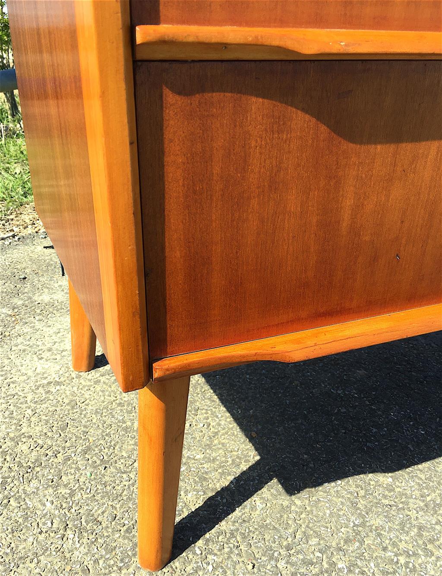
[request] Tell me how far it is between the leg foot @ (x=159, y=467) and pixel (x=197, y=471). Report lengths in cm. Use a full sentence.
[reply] Measured point to point, the leg foot @ (x=159, y=467) and pixel (x=197, y=471) are 15.7 cm apart.
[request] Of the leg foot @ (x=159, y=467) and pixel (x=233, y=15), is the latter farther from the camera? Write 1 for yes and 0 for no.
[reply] 0
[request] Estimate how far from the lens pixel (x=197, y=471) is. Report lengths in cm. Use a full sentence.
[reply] Looking through the camera, pixel (x=197, y=471) is about 83.9 cm away.
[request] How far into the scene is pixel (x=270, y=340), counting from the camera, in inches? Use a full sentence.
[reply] Pixel (x=270, y=340) is at a depth of 24.3 in.
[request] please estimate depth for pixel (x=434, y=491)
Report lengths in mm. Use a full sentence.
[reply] The camera is separated from pixel (x=434, y=491) by 811 mm.
